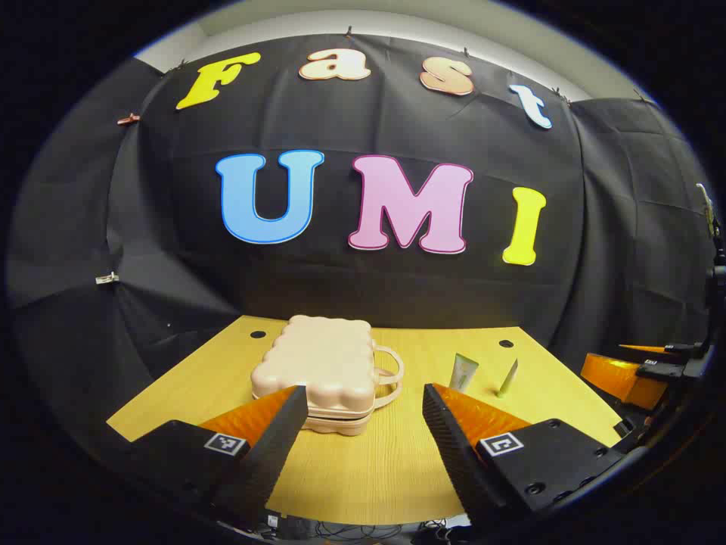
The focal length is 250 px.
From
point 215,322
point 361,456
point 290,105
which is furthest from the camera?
point 215,322

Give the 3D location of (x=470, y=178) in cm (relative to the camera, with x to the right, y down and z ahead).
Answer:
(31.9, -32.0, 62.0)

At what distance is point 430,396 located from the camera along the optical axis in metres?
0.125

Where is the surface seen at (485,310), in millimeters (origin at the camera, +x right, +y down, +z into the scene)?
(436, 152, 772)

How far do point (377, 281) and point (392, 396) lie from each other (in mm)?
398

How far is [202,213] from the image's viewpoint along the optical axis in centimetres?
63.3

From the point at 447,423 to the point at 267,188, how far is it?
2.335 ft

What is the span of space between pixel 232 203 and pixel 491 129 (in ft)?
2.758

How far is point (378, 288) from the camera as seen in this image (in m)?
0.758

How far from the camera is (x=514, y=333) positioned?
768mm

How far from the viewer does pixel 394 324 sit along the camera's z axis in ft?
2.666

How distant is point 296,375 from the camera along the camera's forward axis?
323 mm

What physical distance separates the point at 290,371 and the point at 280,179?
0.561 m

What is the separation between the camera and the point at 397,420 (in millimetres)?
403

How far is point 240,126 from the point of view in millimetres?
540

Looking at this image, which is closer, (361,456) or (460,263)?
(361,456)

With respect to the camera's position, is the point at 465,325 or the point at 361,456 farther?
the point at 465,325

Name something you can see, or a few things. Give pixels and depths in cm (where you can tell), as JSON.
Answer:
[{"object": "wider pale green tube", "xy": [463, 373]}, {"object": "thinner tube", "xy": [508, 378], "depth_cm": 43.0}, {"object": "wooden table", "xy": [367, 469]}, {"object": "small pale pink suitcase", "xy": [321, 371], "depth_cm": 34.1}]
